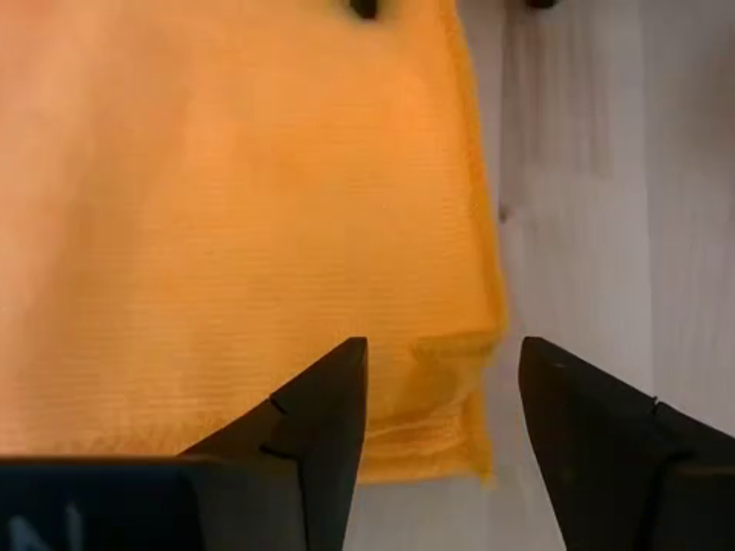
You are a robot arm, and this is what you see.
Along the camera's viewing axis, point x=501, y=400 is 130 mm out.
Measured from the camera, point x=499, y=365 is 132 mm away.
As far as I can tell, point x=499, y=522 is 124 mm from the camera.
